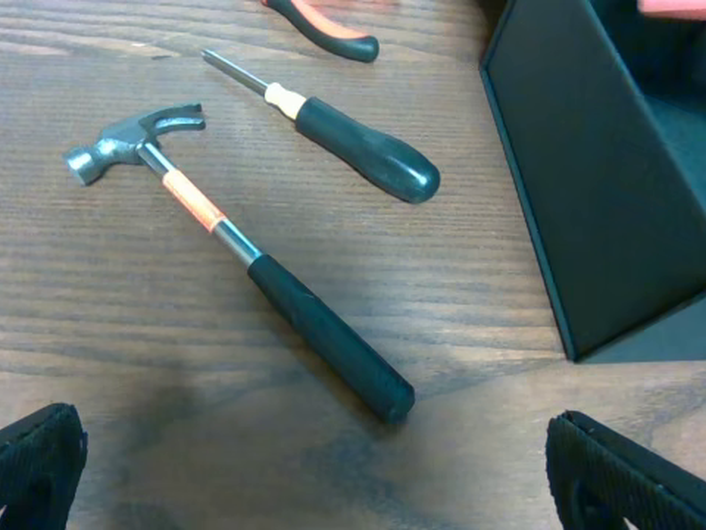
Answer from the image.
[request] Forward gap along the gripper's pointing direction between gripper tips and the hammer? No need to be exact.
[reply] 15 centimetres
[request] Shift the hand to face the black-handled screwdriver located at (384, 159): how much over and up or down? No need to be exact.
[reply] 3 centimetres right / 2 centimetres up
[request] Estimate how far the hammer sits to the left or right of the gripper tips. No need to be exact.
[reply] 9 centimetres left
